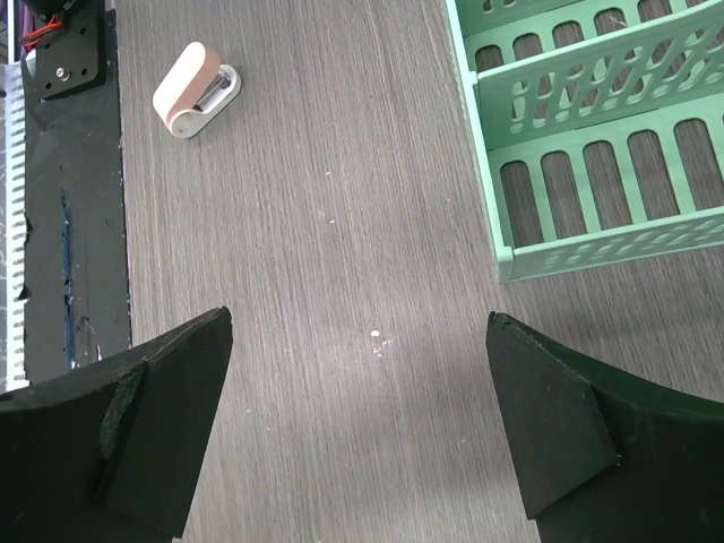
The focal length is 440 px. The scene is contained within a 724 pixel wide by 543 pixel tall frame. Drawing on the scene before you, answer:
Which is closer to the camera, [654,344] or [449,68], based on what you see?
[654,344]

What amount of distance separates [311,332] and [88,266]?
0.203m

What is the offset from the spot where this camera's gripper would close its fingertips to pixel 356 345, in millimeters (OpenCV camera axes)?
(-2, 30, 134)

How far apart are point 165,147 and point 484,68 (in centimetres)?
24.7

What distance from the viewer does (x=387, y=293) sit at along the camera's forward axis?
282mm

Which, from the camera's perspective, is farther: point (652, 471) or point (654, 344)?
point (654, 344)

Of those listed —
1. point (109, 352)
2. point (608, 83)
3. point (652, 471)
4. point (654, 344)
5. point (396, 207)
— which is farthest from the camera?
point (109, 352)

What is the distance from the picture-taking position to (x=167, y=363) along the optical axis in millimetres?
103

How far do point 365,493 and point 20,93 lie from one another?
1.503ft

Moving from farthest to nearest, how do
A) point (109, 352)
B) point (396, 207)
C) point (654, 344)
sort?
point (109, 352) > point (396, 207) > point (654, 344)

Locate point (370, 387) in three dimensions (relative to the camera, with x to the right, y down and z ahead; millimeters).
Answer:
(4, 73, 277)

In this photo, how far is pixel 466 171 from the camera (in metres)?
0.278

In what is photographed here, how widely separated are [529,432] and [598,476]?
0.032 meters

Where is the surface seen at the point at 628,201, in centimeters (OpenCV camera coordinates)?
(14.9, -3.9, 24.7)

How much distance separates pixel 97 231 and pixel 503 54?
33.3 cm

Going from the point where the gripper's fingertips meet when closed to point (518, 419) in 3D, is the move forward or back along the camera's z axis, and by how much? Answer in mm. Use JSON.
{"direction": "back", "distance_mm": 31}

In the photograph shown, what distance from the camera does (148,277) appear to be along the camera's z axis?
0.338 m

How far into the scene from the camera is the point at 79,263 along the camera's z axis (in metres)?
0.359

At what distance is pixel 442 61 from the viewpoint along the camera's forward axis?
29.3 centimetres

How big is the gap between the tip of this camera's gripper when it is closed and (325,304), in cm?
14.6

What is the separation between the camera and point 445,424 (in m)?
0.261

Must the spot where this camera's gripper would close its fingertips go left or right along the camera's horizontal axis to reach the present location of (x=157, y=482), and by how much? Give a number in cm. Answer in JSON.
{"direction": "left", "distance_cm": 4.4}

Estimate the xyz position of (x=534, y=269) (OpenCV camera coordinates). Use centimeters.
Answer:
(9.0, -0.1, 23.3)

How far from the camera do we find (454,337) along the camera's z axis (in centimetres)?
26.7

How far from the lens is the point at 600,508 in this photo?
0.078 meters

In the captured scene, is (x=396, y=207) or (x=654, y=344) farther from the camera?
(x=396, y=207)

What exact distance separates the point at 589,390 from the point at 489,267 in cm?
18.9
